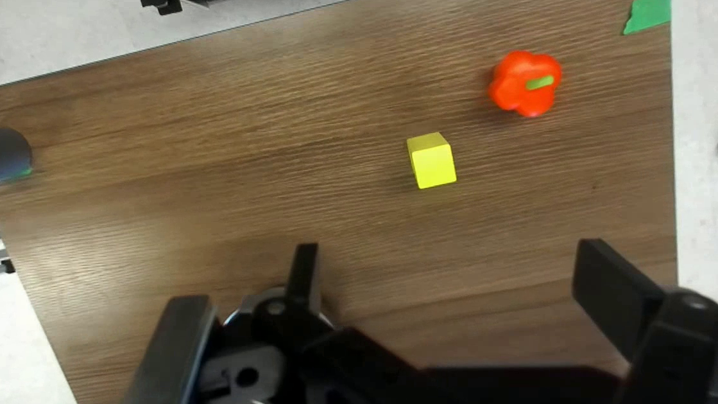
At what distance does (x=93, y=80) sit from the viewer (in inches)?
16.57

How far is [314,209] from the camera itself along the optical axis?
0.450 metres

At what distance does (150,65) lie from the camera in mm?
416

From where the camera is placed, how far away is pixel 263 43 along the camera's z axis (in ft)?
1.342

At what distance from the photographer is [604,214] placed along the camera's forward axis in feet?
1.455

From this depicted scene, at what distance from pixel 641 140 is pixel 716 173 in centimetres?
103.3

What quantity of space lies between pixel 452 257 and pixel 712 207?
3.768 ft

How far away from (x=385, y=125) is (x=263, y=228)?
6.04 inches

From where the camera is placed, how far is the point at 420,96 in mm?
418

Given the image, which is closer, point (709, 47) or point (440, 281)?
point (440, 281)

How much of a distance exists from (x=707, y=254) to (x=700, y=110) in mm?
404

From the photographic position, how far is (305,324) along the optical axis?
0.107 meters

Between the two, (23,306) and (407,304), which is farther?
(23,306)

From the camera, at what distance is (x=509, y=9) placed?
39.7cm

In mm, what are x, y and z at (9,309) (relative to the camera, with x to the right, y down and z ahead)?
(-944, 292, 1288)

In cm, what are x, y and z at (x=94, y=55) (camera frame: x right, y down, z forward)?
(-61.3, -33.8, 110.8)

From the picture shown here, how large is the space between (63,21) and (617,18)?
3.785ft

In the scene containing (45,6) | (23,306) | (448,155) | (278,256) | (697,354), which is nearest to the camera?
(697,354)

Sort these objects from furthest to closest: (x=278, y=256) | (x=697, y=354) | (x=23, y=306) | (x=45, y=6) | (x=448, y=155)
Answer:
1. (x=23, y=306)
2. (x=45, y=6)
3. (x=278, y=256)
4. (x=448, y=155)
5. (x=697, y=354)

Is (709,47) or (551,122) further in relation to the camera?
(709,47)

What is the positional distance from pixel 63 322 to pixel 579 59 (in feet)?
1.856

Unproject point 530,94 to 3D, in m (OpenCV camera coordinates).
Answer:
(0.135, -0.084, 0.367)

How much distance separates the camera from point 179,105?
425 millimetres
